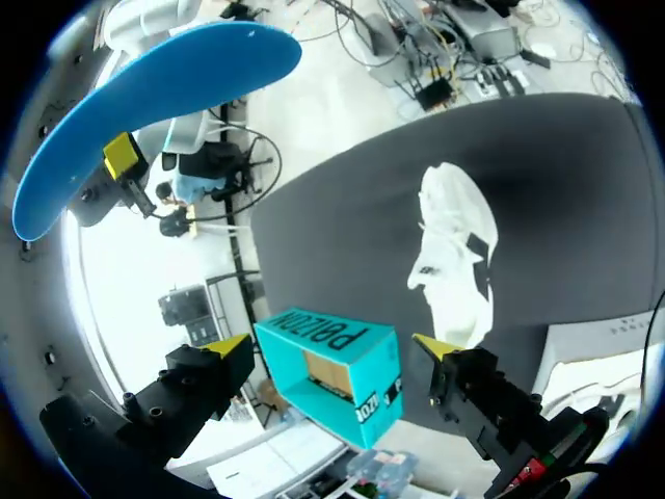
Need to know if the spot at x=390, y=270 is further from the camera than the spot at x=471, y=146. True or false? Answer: True
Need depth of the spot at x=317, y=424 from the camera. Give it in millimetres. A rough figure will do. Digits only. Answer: 2561
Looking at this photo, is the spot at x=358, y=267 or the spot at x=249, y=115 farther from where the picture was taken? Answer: spot at x=249, y=115
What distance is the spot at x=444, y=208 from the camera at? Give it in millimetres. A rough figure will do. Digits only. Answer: 270
